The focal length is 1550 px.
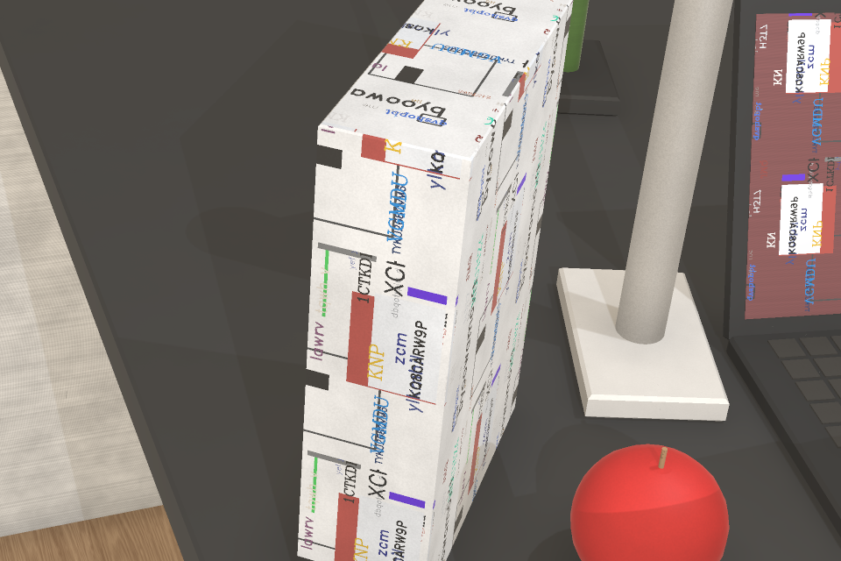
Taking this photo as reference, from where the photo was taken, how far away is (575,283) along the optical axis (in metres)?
0.885

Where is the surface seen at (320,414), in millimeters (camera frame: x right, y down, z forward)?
(-41, 55, 636)

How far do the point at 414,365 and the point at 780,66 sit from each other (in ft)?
1.096

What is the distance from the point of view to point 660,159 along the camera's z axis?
780 mm

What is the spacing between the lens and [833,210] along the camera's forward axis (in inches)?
33.73

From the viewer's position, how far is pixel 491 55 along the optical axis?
0.624 m

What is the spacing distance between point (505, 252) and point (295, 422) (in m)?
0.175

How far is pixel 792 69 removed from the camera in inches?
32.86

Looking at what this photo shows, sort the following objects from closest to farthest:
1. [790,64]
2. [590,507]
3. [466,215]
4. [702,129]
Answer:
[466,215], [590,507], [702,129], [790,64]

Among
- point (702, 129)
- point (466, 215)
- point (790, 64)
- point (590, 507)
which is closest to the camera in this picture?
point (466, 215)

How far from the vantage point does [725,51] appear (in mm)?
1204

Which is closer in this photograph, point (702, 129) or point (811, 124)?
point (702, 129)

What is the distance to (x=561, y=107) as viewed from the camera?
1.088 metres

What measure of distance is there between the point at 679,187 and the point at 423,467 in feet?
0.775

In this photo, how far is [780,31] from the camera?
0.829 m

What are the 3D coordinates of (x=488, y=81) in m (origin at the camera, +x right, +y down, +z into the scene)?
(0.027, -0.078, 0.605)

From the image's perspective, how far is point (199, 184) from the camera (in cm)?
97.3

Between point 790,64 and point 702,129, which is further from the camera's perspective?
point 790,64

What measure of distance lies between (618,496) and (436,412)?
10.4 centimetres

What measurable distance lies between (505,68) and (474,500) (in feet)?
0.759

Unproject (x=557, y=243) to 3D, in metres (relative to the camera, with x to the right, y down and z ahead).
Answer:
(0.084, -0.023, 0.948)

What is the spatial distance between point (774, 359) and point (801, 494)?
9.7 cm

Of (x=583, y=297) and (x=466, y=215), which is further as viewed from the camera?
(x=583, y=297)
